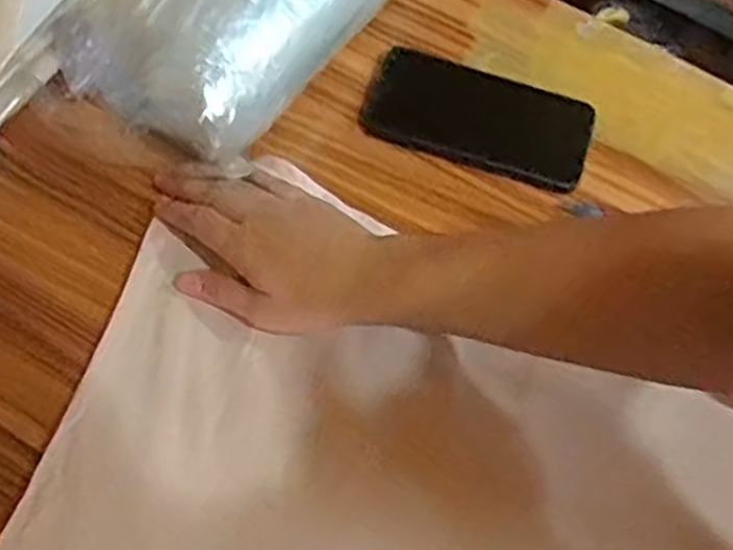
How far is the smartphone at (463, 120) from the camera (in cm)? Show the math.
Opposite edges: (367, 87), (587, 155)
Actual size across the line of sight ≈ 17.4 cm
Size in pixels = √((587 − 367)² + (155 − 87)²) = 230 px
Focal length ≈ 790 px
Depth = focal length × actual size ÷ size in pixels = 790 × 17.4 ÷ 230 = 59.8 cm
